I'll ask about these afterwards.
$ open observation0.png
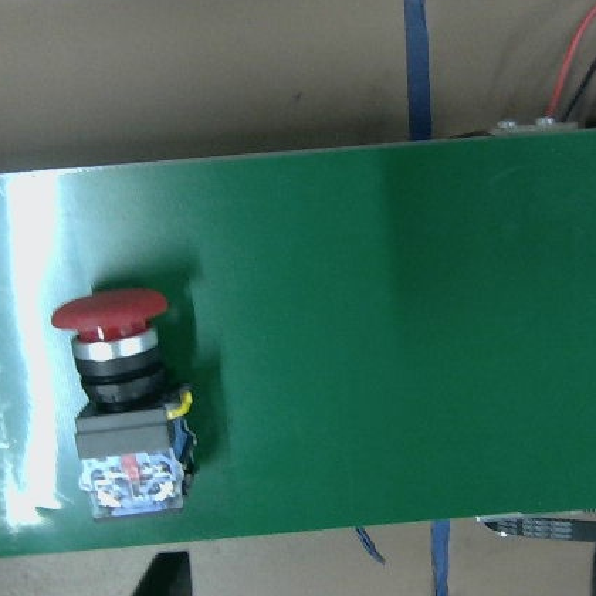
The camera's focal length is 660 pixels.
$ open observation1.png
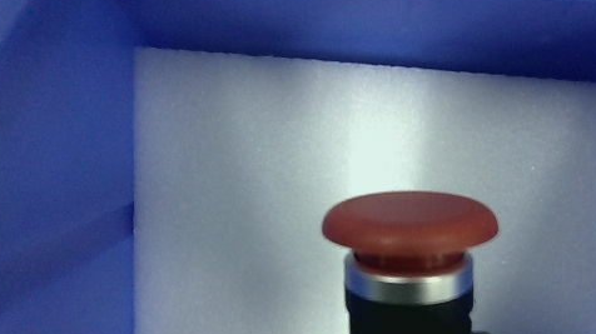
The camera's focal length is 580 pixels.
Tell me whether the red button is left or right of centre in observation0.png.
left
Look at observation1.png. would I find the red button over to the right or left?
right
